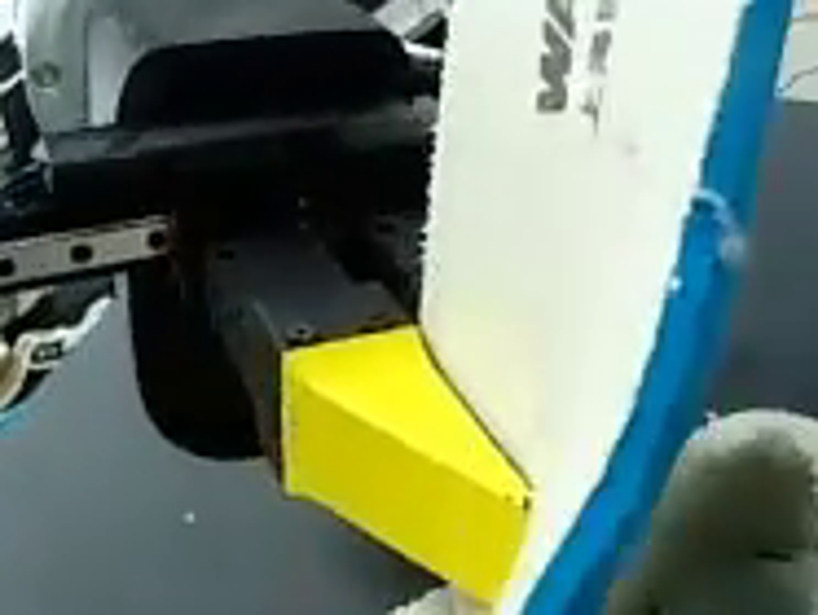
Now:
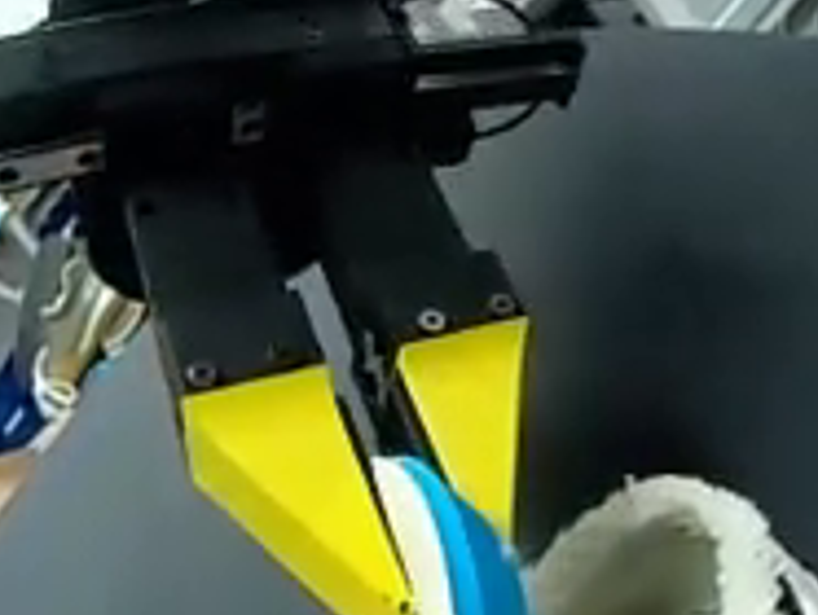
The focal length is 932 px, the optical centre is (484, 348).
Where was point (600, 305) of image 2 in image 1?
hidden
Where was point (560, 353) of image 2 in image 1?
hidden
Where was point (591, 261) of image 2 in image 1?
hidden
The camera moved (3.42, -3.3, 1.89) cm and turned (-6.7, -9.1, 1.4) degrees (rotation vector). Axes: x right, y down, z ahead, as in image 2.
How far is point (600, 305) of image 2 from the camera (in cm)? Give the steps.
Match in image 1: hidden, so can't triangulate
Depth by eye ≈ 27.0 cm
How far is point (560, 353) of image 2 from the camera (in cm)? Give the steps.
Match in image 1: hidden, so can't triangulate
Depth by eye ≈ 26.9 cm
